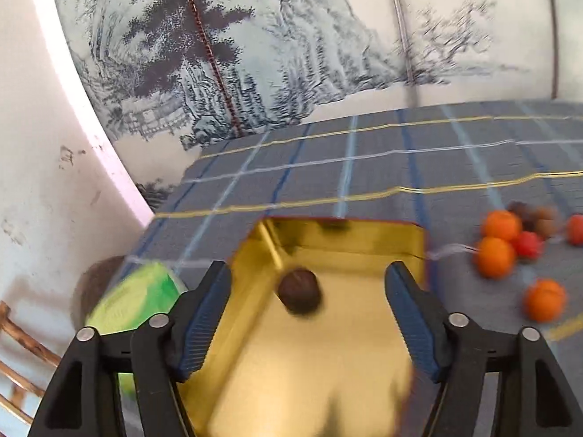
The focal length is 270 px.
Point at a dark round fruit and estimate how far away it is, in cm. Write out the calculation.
Position in the image: (298, 290)
Edge pixels: (280, 300), (319, 284)
Size in pixels = sqrt((319 - 280)**2 + (300 - 284)**2) = 42 px
Real size ~ 3.9 cm
Distance from the camera = focal length * real size / size in pixels = 270 * 3.9 / 42 = 25.1 cm
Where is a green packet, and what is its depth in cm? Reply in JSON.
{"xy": [149, 290], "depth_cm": 22.3}
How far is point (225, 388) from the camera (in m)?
0.187
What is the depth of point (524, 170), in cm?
30.6
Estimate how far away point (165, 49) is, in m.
0.596
